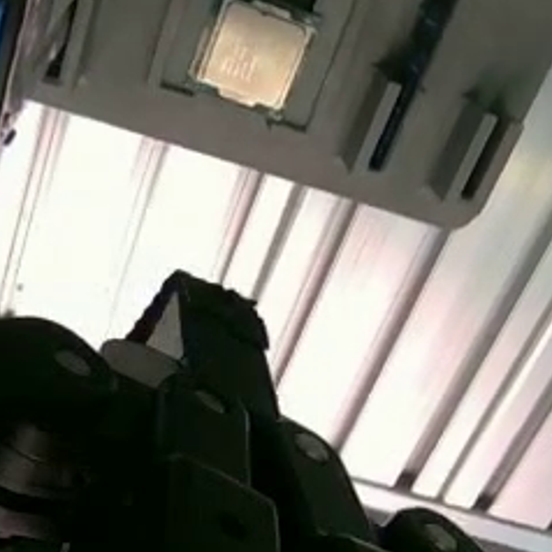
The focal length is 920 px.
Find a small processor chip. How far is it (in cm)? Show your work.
Position in the image: (256, 45)
Endpoints: (232, 101), (272, 5)
Apparent size = √((272 - 232)² + (101 - 5)²) = 104 px
Actual size ≈ 3.4 cm
Depth = focal length · actual size / apparent size = 920 · 3.4 / 104 = 30.1 cm
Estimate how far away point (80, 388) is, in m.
0.108
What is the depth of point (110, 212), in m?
0.373
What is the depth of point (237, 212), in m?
0.371
